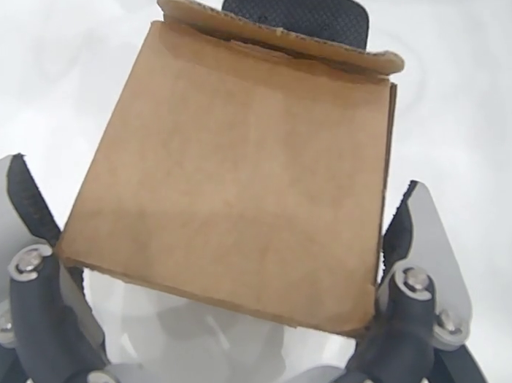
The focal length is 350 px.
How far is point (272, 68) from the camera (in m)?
0.110
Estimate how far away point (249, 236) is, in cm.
8.8
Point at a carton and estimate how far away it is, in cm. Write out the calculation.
Location: (234, 185)
Edge pixels: (106, 126), (384, 201)
Span in pixels = √((384 - 106)² + (201 - 126)²) = 288 px
Real span ≈ 8.1 cm
Distance from the camera = focal length × real span / span in pixels = 350 × 8.1 / 288 = 9.8 cm
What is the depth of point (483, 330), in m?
0.158
